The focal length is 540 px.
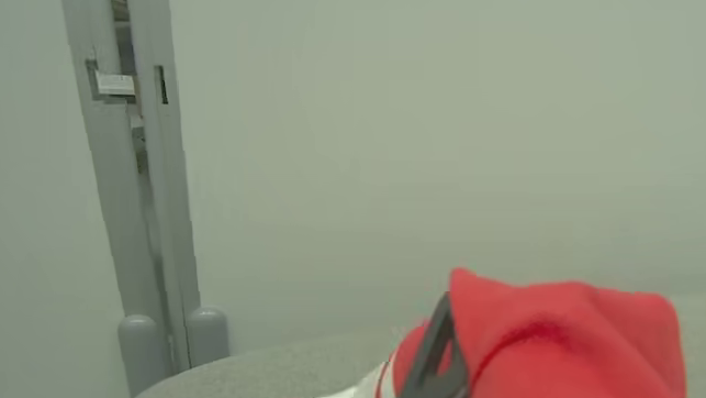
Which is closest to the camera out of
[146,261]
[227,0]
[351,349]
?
[351,349]

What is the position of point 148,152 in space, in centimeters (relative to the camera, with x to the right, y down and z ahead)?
(-19.6, -4.3, 58.1)

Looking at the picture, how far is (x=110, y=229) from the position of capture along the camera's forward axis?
0.600 metres

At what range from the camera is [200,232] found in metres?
0.616

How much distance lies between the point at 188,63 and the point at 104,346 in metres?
0.327

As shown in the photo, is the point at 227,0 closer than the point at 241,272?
Yes

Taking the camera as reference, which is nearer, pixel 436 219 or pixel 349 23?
pixel 349 23

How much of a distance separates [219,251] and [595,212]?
495mm

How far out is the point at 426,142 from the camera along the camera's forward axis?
24.77 inches

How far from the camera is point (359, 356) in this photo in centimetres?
38.1

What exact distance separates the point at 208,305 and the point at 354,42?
0.335 metres

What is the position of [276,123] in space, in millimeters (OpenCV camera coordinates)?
(-76, -75, 591)

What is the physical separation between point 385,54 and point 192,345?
39.2 cm

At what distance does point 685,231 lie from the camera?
0.768 m

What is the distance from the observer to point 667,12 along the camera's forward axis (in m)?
0.630

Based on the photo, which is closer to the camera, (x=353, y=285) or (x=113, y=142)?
(x=113, y=142)

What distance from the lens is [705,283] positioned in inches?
32.27

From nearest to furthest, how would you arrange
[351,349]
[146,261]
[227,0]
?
[351,349], [227,0], [146,261]

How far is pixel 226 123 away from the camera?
0.582 m

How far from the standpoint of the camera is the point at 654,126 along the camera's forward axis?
687 mm

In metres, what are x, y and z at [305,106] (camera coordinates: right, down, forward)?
(-0.046, -0.094, 0.591)

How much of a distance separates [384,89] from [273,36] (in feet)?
0.397

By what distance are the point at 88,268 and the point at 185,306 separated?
101mm
